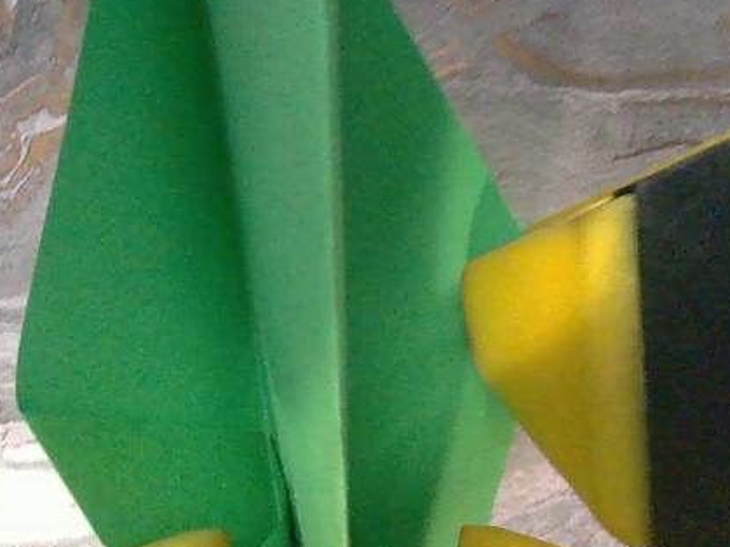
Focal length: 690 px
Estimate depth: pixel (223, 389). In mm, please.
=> Its depth is about 105 mm.
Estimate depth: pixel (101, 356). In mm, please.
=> Its depth is about 103 mm.
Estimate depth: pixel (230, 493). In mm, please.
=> Its depth is about 101 mm.
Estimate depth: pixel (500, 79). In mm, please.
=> Its depth is about 121 mm.
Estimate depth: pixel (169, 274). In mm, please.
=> Its depth is about 103 mm.
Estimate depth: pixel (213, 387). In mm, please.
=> Its depth is about 104 mm.
